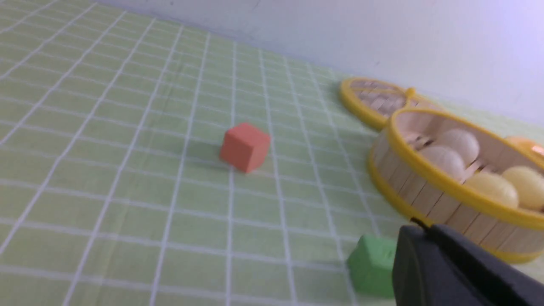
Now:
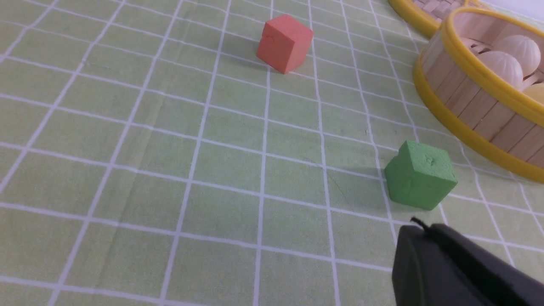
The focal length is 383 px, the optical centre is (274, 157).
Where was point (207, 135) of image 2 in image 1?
[172, 240]
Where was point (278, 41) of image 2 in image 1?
[239, 145]
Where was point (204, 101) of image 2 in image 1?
[168, 206]
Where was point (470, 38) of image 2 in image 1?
[415, 131]
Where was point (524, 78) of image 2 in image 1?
[466, 167]
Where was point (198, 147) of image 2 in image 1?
[161, 254]
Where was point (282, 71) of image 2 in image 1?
[244, 171]
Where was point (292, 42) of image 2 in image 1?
[251, 147]
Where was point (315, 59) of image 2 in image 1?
[275, 158]
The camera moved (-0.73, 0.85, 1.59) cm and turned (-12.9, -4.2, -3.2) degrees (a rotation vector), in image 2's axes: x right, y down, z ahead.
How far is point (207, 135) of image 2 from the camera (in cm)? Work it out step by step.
Same point in image 1: (172, 240)
Lens distortion: small
With the camera's turn undone = (172, 240) rotated by (12.9, 4.2, 3.2) degrees = (202, 147)
Disparity in y = 147 - 135 = 12 px
Pixels from centre = 147 - 157 = -10 px
Depth = (focal length * move down - pixels from centre * move ahead) / disparity = (383 * 0.85 - (-10) * 1.59) / 12 = (325.55 - (-15.9)) / 12 = 341.45 / 12 = 28.5 cm
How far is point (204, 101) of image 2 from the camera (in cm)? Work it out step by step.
Same point in image 1: (168, 206)
Lens distortion: small
With the camera's turn undone = (168, 206) rotated by (12.9, 4.2, 3.2) degrees = (198, 114)
Disparity in y = 114 - 101 = 13 px
Pixels from centre = 114 - 157 = -43 px
Depth = (focal length * move down - pixels from centre * move ahead) / disparity = (383 * 0.85 - (-43) * 1.59) / 13 = (325.55 - (-68.37)) / 13 = 393.92 / 13 = 30.3 cm
